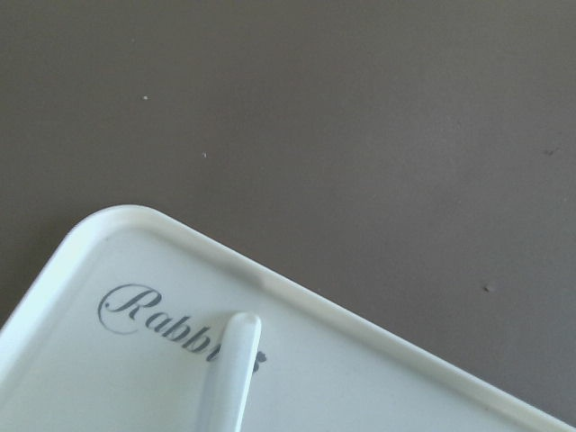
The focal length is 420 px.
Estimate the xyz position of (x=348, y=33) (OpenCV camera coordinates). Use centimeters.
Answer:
(3.8, -11.4, 26.3)

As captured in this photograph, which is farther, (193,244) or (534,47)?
(534,47)

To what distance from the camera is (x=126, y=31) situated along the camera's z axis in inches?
10.25

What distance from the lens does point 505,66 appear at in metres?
0.259

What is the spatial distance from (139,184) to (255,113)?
7.8 centimetres

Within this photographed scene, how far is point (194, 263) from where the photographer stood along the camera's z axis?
0.719 ft

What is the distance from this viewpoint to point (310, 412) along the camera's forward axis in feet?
0.658

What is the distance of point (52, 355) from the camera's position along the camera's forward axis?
205 mm

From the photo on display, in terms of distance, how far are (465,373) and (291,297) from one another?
93 mm

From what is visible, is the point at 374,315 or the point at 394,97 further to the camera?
the point at 394,97

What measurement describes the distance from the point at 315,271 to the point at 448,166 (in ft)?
0.324

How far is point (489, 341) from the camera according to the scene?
213 millimetres

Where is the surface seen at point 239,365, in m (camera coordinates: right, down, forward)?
(-0.024, 0.075, 0.205)

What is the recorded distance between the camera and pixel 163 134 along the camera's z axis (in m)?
0.241

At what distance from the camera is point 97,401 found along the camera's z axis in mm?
200

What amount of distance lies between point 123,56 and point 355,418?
24.3cm

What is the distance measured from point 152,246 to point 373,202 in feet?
0.402

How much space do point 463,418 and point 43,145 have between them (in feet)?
0.875

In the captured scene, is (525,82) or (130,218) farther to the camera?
(525,82)

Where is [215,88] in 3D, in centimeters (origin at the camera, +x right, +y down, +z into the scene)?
(-4.4, -7.6, 25.0)

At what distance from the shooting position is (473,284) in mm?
221
